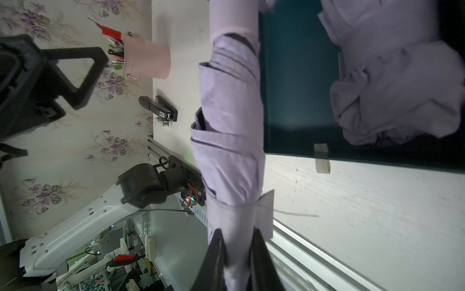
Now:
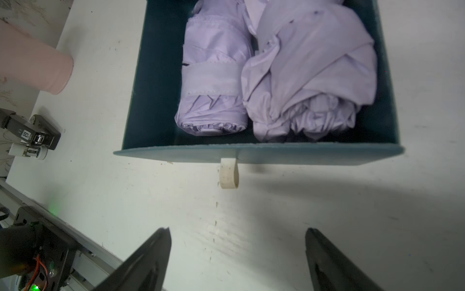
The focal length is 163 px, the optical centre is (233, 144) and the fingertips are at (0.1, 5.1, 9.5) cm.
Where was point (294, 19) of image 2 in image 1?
[382, 56]
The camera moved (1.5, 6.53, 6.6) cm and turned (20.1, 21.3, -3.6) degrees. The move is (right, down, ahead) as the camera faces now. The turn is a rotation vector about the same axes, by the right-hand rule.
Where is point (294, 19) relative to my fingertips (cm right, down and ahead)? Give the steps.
In image 1: (382, 56)
Lens distortion: small
Corrected for the turn = (382, 56) rotated by (-20.1, -21.3, 3.6) degrees = (290, 136)
Parallax in y = 136 - 19 = 117 px
Pixels from centre = 136 - 144 = -8 px
Depth = (focal length * move down - pixels from centre * move ahead) / parallax = (163 * 6.53 - (-8) * 6.6) / 117 = (1064.39 - (-52.8)) / 117 = 1117.19 / 117 = 9.5 cm
Right of the camera ≈ 3.6 cm
Down from the camera ≈ -6.8 cm
Offset = (right, down, depth) - fingertips = (3.6, -6.8, 9.5) - (0.1, 5.1, 9.5) = (3.5, -11.9, 0.0) cm
Between the fingers? no
